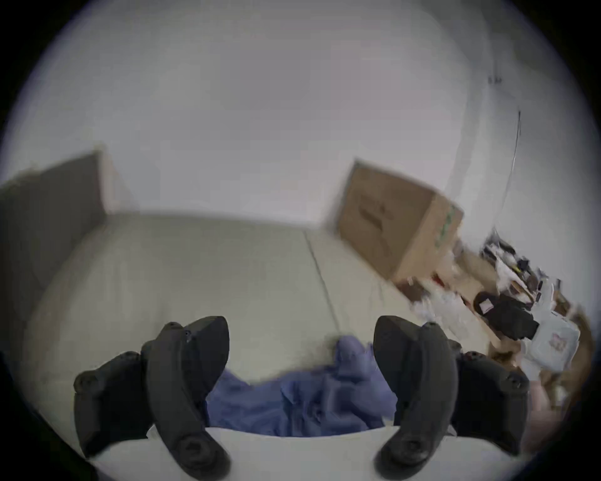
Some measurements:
farther from camera: the surface at (293,351) or the surface at (330,172)?
surface at (330,172)
What's the camera's distance to the surface at (400,100)? (in inches)
35.1
Okay, the surface at (377,266) versus the surface at (401,306): which one's closer to the camera?
surface at (401,306)
Find the distance between the surface at (274,293) and the camera. (in inches)
22.3
Please tell me the depth of the surface at (379,265) as seen from the camera. (in inches)
34.7
What distance separates the surface at (274,293) from the surface at (330,172)? (in inches)
32.4
Please determine how far apart the surface at (401,306) and the surface at (293,351) are. (in inches)
21.2
